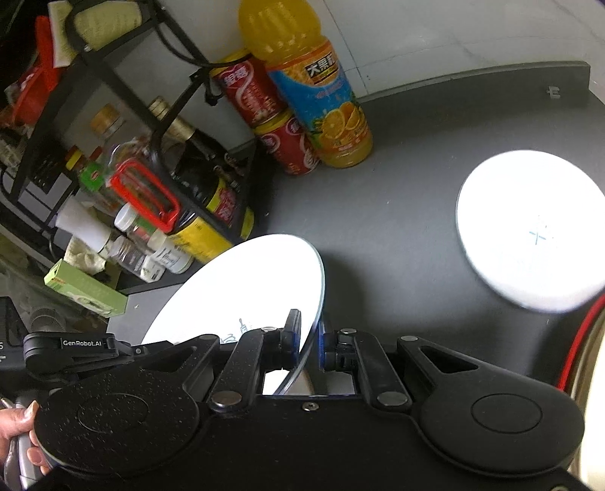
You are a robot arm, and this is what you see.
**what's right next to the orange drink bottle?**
Two red cans, one stacked on the other, are next to it.

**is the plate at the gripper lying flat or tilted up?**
It's tilted up on its edge between the gripper jaws.

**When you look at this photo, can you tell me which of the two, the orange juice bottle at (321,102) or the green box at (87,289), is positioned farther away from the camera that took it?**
green box

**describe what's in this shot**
A black gripper is at a white plate over a dark grey counter, with another white round dish to the right and drinks and a rack of seasoning bottles at the back.

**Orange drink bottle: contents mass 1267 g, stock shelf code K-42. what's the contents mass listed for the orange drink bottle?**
The listed contents mass is 1267 g.

